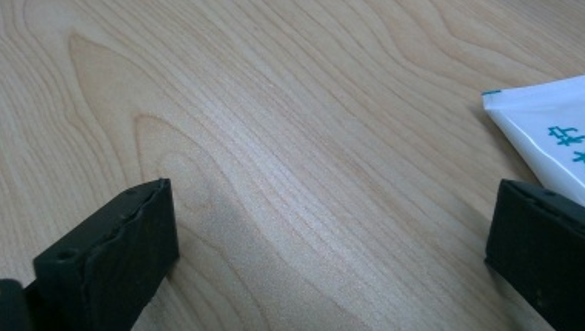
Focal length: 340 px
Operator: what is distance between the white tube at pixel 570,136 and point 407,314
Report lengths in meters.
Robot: Roughly 0.073 m.
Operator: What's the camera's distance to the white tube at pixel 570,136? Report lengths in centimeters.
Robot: Looks like 9.8 cm.
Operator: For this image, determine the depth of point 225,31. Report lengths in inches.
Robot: Close to 5.6 in.
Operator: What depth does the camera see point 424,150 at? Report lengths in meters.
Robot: 0.112 m, roughly.
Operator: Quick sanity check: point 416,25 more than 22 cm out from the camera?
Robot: no
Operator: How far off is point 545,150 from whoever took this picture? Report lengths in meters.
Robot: Its depth is about 0.097 m.
